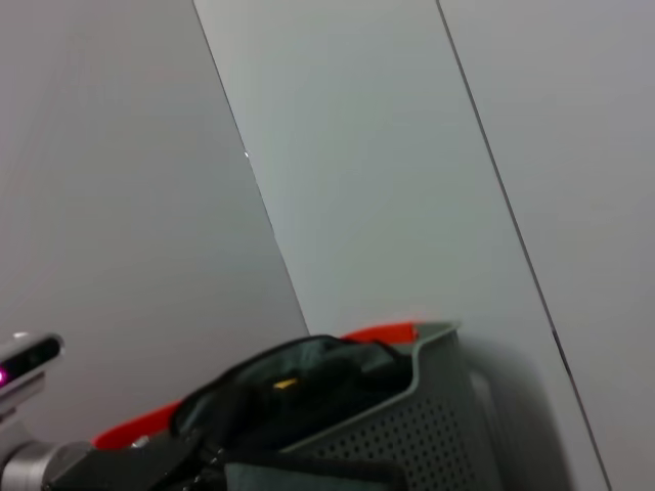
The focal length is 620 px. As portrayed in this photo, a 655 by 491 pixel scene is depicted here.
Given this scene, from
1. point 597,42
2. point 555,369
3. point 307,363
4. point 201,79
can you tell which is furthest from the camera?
point 201,79

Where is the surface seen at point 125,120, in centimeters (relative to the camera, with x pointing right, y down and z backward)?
(-28.2, -17.4, -84.3)

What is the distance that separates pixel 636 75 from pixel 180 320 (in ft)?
1.97

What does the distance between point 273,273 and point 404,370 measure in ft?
1.20

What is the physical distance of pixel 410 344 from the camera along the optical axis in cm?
73.0

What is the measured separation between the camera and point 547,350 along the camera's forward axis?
601 mm

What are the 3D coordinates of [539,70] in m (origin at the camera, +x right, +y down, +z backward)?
(0.173, -0.150, -0.525)

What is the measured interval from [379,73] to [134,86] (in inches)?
14.57

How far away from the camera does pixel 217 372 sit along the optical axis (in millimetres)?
835

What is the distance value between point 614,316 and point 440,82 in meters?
0.27

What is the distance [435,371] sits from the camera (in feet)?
1.90

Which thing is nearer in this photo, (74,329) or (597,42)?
(597,42)

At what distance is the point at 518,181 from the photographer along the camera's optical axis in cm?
57.2

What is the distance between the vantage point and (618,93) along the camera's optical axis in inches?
18.89

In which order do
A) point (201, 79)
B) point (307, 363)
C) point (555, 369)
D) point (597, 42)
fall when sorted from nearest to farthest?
point (597, 42) → point (555, 369) → point (307, 363) → point (201, 79)

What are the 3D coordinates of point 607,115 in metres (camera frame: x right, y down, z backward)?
(0.214, -0.105, -0.491)

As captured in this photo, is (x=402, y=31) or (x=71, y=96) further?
(x=71, y=96)

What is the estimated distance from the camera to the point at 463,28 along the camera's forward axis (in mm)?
581

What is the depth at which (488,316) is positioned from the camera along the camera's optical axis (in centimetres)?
64.6

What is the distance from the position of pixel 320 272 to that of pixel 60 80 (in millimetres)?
423

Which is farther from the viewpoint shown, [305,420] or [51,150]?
[51,150]

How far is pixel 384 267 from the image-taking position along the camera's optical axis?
0.75 m

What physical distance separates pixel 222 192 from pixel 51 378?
1.069ft
